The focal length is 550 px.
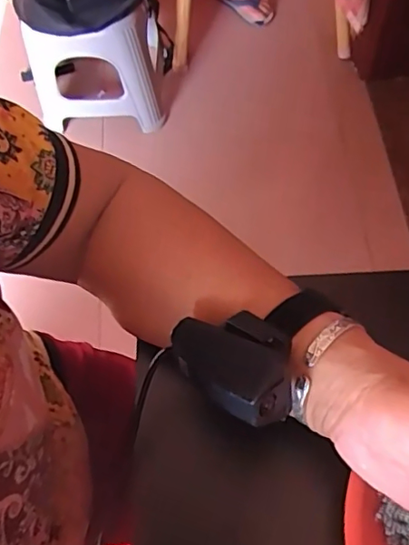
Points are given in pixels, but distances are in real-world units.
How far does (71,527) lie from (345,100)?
1290 mm

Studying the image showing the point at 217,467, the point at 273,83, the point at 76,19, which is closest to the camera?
the point at 217,467

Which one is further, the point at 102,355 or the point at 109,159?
the point at 102,355

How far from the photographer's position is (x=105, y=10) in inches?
44.82

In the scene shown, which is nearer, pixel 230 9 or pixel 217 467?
pixel 217 467

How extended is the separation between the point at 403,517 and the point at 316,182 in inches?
44.43

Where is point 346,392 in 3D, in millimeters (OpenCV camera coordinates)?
(68, 57, 264)

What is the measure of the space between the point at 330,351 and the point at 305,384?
0.071 ft

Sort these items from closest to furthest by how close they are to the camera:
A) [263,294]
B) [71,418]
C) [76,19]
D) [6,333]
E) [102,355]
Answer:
[263,294]
[6,333]
[71,418]
[102,355]
[76,19]

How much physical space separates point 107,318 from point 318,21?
1050 millimetres

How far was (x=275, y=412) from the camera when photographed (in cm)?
25.6

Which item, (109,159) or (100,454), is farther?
(100,454)

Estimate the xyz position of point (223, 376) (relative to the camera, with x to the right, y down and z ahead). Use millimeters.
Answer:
(9, 48, 258)

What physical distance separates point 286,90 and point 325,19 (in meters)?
0.23

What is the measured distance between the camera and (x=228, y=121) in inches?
60.04

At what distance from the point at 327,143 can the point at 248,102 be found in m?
0.27

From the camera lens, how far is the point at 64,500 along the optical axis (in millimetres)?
438

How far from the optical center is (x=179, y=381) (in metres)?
0.39

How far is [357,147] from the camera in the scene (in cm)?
136.8

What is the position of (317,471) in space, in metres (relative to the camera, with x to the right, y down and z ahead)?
(0.076, 0.132, 0.372)

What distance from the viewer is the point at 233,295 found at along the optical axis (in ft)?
1.00

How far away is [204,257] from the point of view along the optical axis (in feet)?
1.06

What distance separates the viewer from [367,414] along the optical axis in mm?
254
